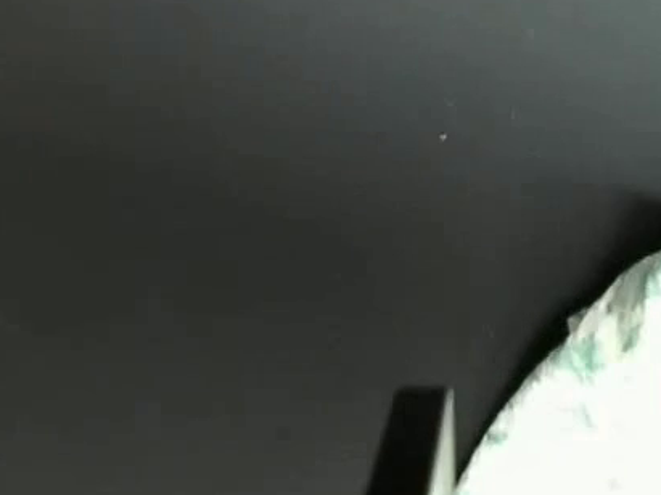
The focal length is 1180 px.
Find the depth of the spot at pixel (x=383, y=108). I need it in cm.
45.9 centimeters
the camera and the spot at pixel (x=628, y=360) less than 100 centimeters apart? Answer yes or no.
Yes
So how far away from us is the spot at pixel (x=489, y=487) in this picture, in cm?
50.0 centimeters
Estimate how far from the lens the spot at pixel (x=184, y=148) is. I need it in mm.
475 millimeters
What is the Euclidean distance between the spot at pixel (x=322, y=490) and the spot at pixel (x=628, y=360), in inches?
5.9 inches
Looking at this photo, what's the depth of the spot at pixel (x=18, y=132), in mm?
483 millimeters
